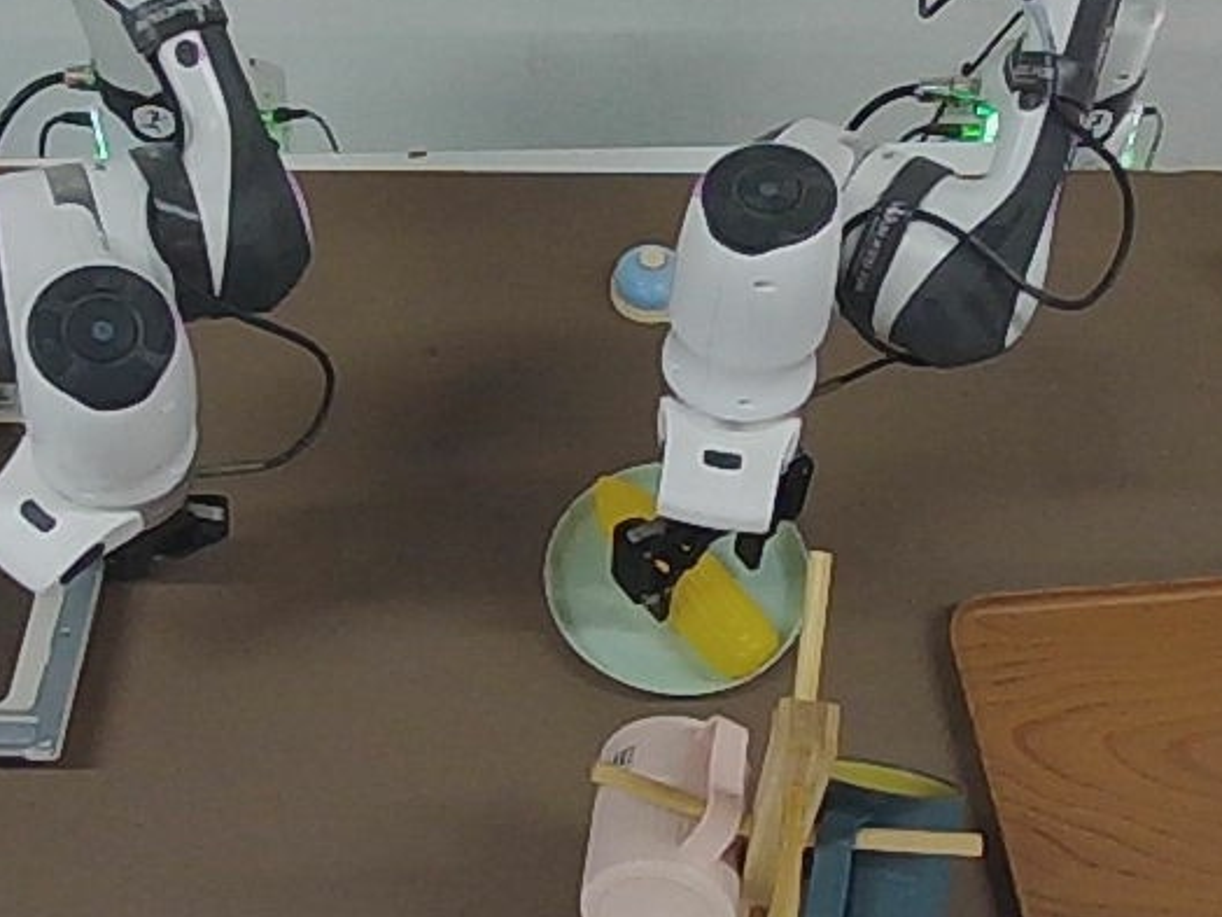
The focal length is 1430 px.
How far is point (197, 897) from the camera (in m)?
0.876
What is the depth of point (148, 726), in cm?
93.9
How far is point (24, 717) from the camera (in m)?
0.901
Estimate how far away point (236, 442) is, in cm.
107.3
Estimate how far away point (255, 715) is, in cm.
94.6
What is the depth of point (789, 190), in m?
0.728
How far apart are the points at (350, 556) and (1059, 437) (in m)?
0.535
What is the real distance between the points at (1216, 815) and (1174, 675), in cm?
9.8
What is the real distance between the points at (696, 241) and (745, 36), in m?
1.264
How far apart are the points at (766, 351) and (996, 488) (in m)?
0.378
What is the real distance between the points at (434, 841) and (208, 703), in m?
0.181
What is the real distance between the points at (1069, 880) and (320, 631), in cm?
51.1
